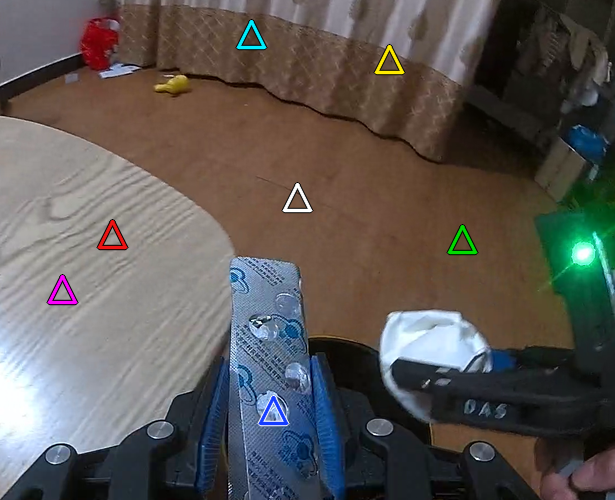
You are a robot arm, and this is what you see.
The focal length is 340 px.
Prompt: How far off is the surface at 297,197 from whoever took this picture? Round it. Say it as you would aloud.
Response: one hundred two centimetres

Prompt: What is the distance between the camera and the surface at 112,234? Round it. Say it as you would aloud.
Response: eighteen centimetres

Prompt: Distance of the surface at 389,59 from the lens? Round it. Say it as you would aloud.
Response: one hundred thirty-two centimetres

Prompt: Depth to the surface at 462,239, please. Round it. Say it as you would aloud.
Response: one hundred twelve centimetres

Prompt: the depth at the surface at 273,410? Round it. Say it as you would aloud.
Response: nine centimetres

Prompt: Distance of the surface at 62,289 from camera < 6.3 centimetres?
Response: no

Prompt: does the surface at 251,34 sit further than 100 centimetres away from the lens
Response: yes

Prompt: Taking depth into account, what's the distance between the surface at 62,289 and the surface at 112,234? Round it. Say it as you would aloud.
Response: five centimetres

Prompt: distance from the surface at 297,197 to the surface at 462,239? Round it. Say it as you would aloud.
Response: fifty-nine centimetres

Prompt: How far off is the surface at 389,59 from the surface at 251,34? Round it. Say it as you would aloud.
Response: sixty-seven centimetres

